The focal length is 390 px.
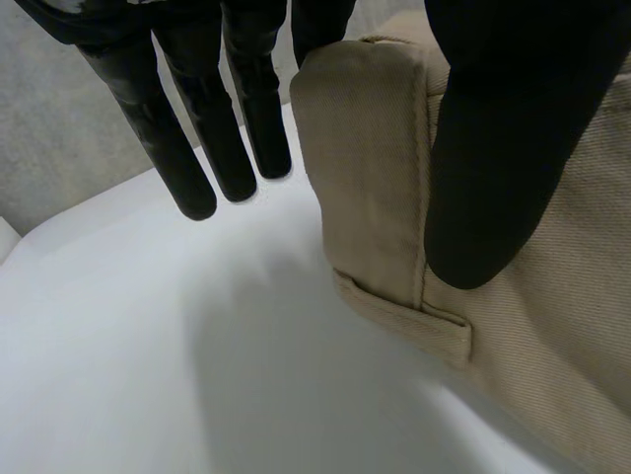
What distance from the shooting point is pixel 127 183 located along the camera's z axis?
1.714 ft

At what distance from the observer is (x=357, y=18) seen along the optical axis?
548 mm

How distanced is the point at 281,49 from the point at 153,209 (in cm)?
28.9

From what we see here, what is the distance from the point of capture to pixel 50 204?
51.8 centimetres

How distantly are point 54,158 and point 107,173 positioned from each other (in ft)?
0.21

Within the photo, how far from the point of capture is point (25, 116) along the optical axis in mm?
468

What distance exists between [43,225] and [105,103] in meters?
0.18

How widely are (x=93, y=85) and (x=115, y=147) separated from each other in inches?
3.11

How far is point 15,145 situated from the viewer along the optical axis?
479mm

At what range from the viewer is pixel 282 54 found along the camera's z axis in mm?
535

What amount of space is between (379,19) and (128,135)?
0.39 meters

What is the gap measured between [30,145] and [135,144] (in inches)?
4.83

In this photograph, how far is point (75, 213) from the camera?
49.7cm

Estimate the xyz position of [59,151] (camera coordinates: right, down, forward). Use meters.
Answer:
(-0.332, -0.115, 0.497)

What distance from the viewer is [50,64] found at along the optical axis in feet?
1.49

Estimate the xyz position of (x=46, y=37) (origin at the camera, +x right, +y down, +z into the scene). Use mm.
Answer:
(-312, -235, 444)

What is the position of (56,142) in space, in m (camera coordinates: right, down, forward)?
(-0.333, -0.125, 0.491)

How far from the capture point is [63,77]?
1.524 feet
